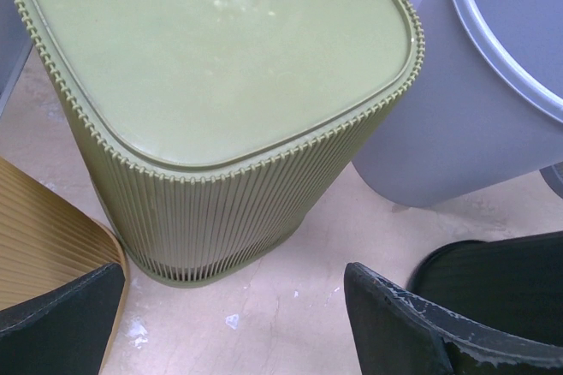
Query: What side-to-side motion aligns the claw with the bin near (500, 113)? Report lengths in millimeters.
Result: Maybe 205 mm to the right.
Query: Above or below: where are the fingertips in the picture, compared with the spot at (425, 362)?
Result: The fingertips appear above the spot at (425, 362) in the picture.
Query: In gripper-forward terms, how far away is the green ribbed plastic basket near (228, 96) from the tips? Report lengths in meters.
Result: 0.08 m more.
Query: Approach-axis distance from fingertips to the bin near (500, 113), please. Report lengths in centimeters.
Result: 17 cm or so.
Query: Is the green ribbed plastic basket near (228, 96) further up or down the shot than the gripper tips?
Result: In the shot, the green ribbed plastic basket near (228, 96) appears further up.
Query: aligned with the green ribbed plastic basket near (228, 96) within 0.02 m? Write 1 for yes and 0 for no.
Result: 0
